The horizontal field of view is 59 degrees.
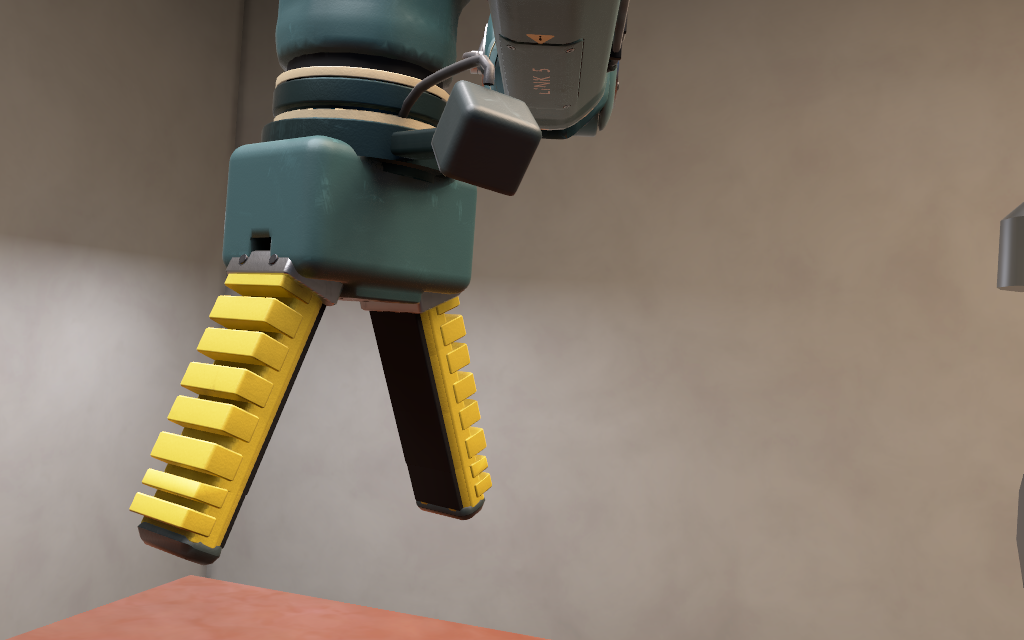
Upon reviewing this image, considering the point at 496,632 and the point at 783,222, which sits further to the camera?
the point at 783,222

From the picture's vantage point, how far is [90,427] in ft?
8.663

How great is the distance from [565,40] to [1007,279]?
0.206 metres

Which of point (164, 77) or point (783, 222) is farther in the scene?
point (164, 77)

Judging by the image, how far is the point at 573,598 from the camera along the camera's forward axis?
274.0cm

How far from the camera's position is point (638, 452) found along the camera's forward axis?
2.689 meters

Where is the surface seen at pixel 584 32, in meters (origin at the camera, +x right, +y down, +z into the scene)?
(0.030, -0.120, 0.380)

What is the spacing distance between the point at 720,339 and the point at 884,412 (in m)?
0.480

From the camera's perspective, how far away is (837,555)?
2.498 metres

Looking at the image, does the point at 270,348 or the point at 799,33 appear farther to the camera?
the point at 799,33

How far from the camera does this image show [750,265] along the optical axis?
8.532 ft

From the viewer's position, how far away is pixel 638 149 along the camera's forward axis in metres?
2.719

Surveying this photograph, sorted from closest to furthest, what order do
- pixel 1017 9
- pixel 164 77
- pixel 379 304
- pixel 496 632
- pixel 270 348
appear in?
1. pixel 270 348
2. pixel 379 304
3. pixel 496 632
4. pixel 1017 9
5. pixel 164 77

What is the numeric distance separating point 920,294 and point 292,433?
6.574ft

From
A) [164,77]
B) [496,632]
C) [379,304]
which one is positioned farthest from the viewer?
[164,77]

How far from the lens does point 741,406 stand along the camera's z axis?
2.596 meters

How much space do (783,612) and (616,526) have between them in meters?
0.519

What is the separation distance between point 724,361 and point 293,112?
2.418m

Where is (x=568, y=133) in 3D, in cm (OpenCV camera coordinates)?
(3.3, -10.8, 52.6)

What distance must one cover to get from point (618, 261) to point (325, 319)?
101.6 centimetres

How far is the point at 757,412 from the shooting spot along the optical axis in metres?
2.581

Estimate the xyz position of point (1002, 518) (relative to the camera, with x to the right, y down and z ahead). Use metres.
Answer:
(1.279, 0.518, 2.368)

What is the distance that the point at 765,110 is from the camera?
2601mm
